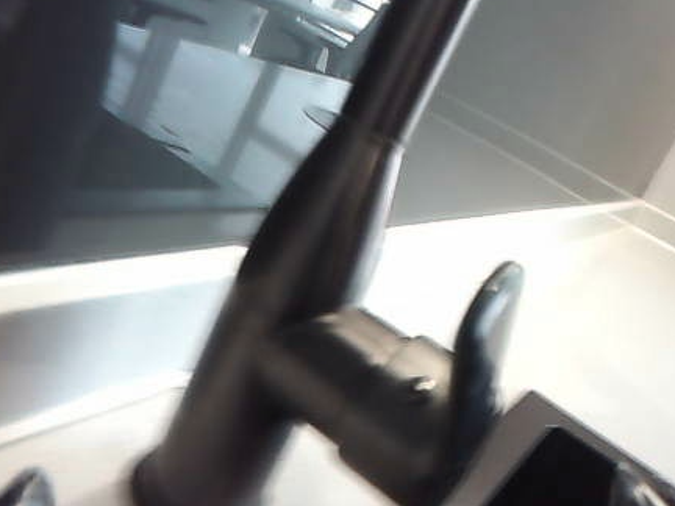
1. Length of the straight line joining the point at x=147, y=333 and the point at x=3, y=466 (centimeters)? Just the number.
7.0
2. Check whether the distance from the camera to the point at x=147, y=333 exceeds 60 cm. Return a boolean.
False
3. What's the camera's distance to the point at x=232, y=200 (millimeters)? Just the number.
328
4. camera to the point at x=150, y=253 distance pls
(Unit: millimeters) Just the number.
294
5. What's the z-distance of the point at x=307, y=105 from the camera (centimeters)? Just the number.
33.3
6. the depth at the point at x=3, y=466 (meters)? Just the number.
0.237
